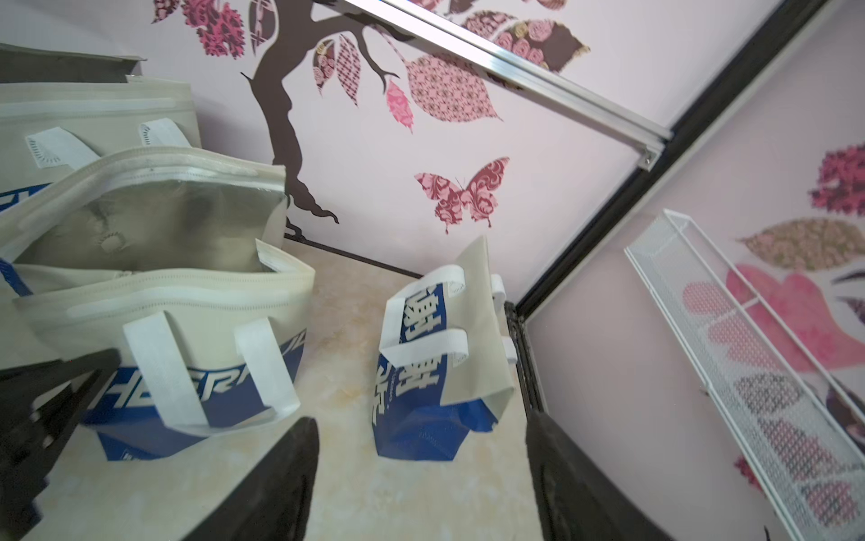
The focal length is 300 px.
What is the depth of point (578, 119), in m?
0.509
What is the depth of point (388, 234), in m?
0.666
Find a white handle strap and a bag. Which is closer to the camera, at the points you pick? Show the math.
White handle strap: at (148, 333), depth ≈ 24.2 cm
Bag: at (443, 376), depth ≈ 33.6 cm
Depths: 24.2 < 33.6
Answer: white handle strap
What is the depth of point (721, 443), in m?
0.359
